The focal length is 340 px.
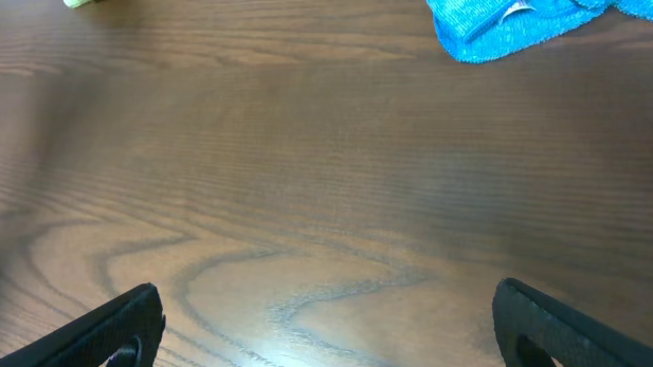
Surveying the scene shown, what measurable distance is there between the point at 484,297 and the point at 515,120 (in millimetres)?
128

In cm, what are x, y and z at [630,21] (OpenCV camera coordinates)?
(21.9, -11.7, 25.0)

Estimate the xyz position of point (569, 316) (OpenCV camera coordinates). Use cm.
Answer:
(5.0, 2.7, 7.1)

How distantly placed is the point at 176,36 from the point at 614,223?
1.445 feet

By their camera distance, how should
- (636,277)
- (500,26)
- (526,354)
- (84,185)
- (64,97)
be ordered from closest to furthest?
(526,354) < (636,277) < (500,26) < (84,185) < (64,97)

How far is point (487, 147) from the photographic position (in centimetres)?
24.7

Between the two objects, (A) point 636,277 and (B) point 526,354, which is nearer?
(B) point 526,354

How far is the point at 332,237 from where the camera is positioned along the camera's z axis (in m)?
0.256

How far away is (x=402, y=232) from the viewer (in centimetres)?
24.3

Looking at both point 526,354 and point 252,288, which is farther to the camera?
point 252,288

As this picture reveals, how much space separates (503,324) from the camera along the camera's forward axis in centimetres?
8.7

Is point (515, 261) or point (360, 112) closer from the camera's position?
point (515, 261)

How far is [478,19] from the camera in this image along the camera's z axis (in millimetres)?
255

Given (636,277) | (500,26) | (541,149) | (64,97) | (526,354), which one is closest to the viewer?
(526,354)

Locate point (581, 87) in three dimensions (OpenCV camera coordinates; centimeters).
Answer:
(18.0, -6.8, 24.3)

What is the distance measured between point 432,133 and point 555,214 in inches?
3.81

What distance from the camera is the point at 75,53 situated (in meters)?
0.443

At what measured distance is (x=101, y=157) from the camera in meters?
0.359

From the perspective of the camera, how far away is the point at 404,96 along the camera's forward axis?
28.0 cm

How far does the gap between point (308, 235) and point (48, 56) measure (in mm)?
470

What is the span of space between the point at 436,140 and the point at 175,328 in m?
0.250

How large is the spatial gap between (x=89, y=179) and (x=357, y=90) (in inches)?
11.42

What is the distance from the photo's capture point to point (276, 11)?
35.9cm
